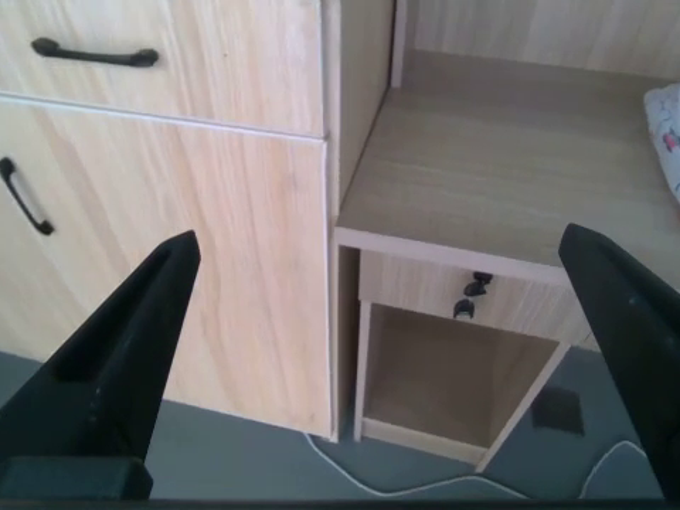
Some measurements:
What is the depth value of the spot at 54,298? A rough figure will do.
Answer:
approx. 77 cm
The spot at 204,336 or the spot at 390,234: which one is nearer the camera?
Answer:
the spot at 390,234
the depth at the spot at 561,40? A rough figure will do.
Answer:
approx. 70 cm
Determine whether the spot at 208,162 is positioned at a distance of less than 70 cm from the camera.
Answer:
yes
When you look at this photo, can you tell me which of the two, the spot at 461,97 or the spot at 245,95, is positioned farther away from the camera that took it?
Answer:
the spot at 461,97
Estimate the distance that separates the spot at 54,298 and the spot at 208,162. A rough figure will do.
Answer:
approx. 49 cm
